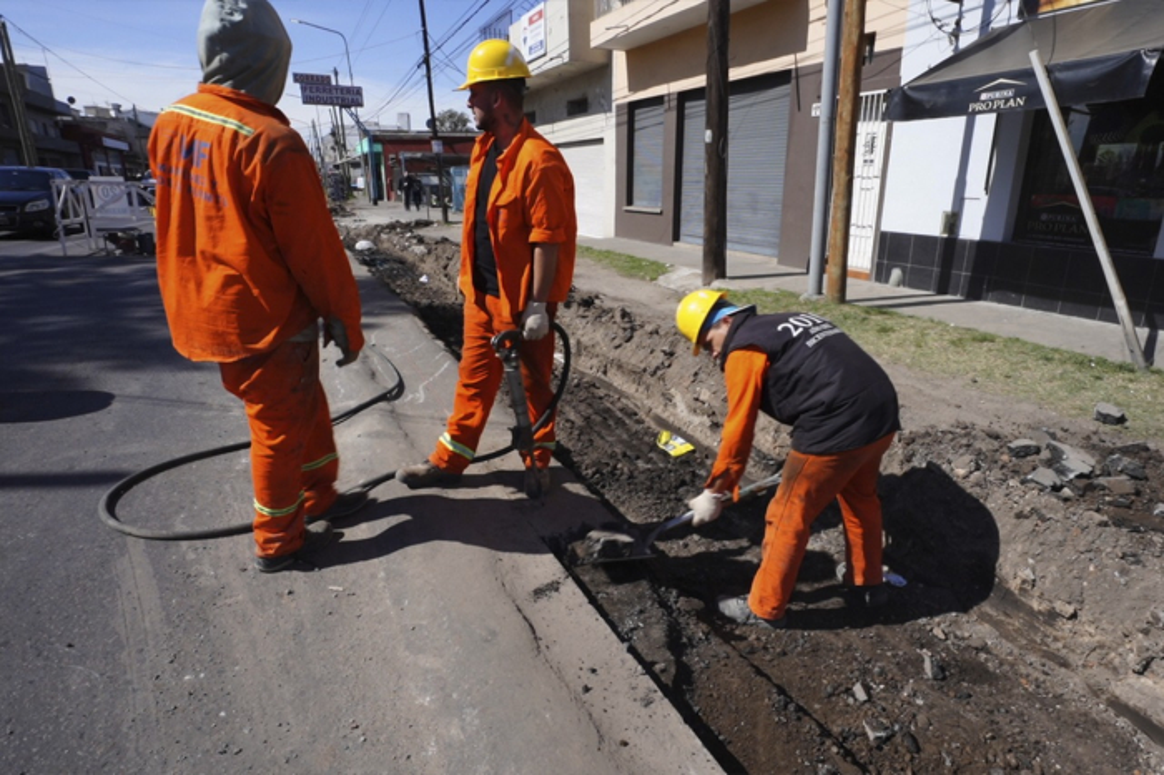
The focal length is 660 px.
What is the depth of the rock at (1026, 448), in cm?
374.2
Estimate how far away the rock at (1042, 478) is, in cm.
346.3
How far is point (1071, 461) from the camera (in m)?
3.57
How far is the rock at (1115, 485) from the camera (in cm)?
341.2
